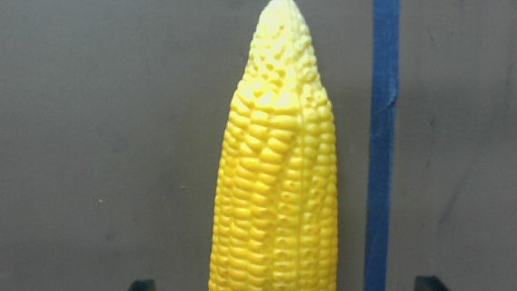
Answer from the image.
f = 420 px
Prompt: distance gripper fingertips→the corn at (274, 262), in meters?
Response: 0.022m

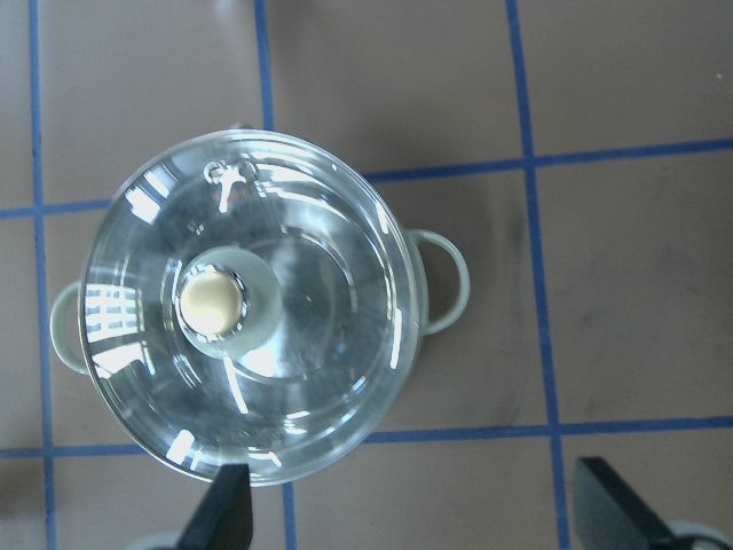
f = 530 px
Prompt: distance gripper fingertips→the lid, in meters?
Response: 0.197m

